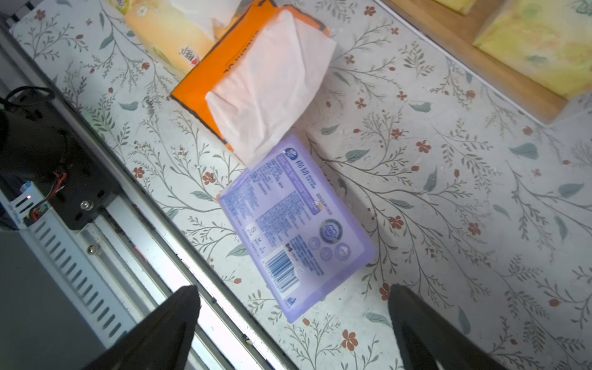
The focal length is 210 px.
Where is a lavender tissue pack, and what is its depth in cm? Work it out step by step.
Position in the image: (307, 242)
Edges: (250, 170), (335, 288)
Size in pixels = sqrt((335 - 250)^2 + (288 - 170)^2) = 145 px
Physical size ≈ 12.8 cm
Distance from the camera = focal length * physical size / size in pixels = 210 * 12.8 / 145 = 18.5 cm
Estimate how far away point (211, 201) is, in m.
0.26
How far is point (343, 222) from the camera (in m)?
0.19
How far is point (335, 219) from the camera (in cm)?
19.2
